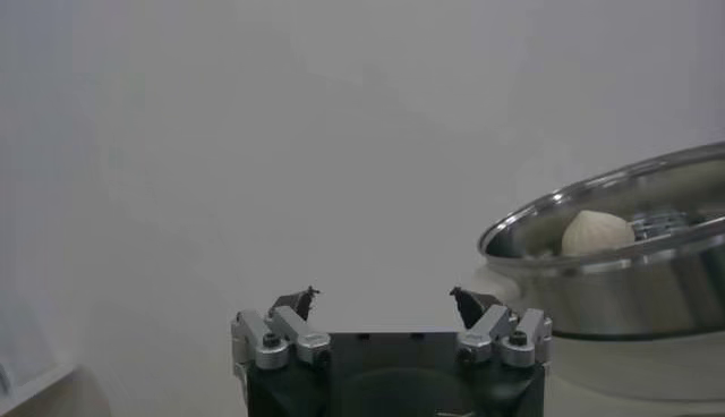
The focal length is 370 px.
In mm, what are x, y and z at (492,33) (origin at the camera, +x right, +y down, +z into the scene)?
(217, -299, 627)

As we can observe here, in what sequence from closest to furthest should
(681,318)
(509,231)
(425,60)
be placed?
1. (681,318)
2. (509,231)
3. (425,60)

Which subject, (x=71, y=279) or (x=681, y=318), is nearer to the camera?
(x=681, y=318)

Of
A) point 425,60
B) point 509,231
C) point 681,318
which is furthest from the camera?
point 425,60

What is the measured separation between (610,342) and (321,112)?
516mm

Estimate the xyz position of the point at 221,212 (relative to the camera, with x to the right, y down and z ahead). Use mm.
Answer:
(-250, 4, 651)

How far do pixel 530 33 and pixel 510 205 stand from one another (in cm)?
29.5

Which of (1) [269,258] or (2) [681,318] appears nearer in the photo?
(2) [681,318]

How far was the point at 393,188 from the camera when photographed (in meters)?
0.647

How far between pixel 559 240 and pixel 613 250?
0.759ft

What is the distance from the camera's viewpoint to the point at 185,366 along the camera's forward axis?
68.0cm

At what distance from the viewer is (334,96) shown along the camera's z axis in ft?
2.072

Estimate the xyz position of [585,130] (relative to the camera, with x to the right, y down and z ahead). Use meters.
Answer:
(0.386, -0.138, 0.647)

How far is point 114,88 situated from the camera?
0.630 m

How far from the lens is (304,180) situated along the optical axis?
2.117ft

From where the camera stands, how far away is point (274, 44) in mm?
624

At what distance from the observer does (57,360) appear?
677 mm

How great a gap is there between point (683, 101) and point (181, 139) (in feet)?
2.929

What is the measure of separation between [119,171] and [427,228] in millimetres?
547

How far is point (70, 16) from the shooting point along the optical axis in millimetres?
616

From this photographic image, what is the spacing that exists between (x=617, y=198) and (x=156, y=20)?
748 mm

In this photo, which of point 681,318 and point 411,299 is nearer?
point 681,318

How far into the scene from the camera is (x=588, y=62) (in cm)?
64.1
